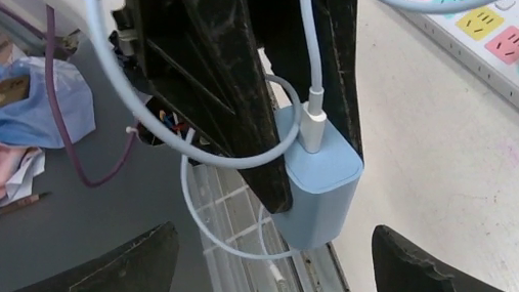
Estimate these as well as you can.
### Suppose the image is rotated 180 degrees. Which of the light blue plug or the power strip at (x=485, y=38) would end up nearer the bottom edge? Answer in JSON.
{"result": "the power strip"}

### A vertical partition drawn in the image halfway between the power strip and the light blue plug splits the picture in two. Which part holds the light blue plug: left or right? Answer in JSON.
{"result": "left"}

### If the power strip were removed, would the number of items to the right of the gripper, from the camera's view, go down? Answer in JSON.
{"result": "yes"}

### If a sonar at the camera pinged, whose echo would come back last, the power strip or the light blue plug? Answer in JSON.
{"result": "the power strip"}

